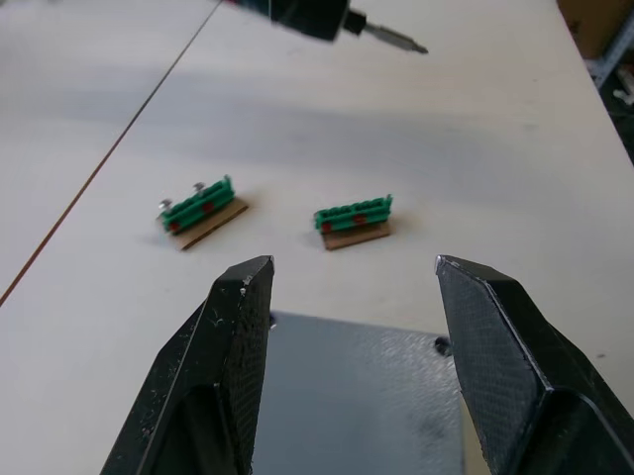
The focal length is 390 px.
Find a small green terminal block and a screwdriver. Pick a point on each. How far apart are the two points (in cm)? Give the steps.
Small green terminal block: pixel (340, 218), depth ≈ 23.3 cm
Screwdriver: pixel (318, 19), depth ≈ 22.1 cm
Offset in the image plane ≈ 11.4 cm
Depth offset = 23.3 - 22.1 = 1.2 cm
Straight-line distance = √(offset in the image plane² + depth offset²) = √(11.4² + 1.2²) = 11.5 cm
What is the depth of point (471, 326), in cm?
7.9
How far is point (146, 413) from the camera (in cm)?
5.6
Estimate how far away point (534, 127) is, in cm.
32.0
